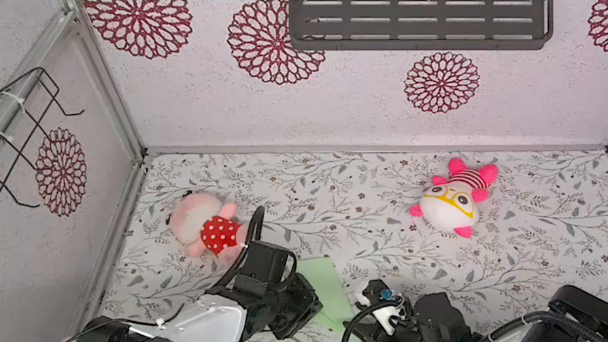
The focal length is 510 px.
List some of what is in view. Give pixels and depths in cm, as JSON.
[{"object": "white pink owl plush", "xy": [451, 203], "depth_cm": 104.0}]
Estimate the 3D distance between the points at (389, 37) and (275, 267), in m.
0.48
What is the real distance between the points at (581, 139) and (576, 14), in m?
0.35
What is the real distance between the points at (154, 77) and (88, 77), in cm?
13.1
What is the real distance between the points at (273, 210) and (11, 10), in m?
0.59
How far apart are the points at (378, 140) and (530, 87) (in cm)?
37.6
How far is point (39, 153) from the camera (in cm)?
91.0
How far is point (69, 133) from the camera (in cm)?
99.8
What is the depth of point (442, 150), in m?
1.26
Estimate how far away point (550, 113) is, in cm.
122.2
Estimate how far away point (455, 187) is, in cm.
106.4
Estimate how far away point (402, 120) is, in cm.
123.4
